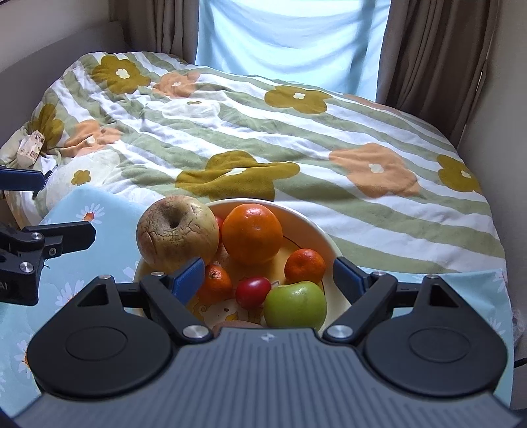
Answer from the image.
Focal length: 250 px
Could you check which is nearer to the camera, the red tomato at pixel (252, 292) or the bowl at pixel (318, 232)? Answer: That's the red tomato.
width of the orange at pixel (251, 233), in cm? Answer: I'd say 5.7 cm.
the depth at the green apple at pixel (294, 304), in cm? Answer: The camera is 17.8 cm from the green apple at pixel (294, 304).
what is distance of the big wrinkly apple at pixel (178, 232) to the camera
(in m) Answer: It's roughly 0.180 m from the lens.
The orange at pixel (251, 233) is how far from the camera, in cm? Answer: It's 22.0 cm away.
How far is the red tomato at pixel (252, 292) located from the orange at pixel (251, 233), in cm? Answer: I get 5.3 cm.
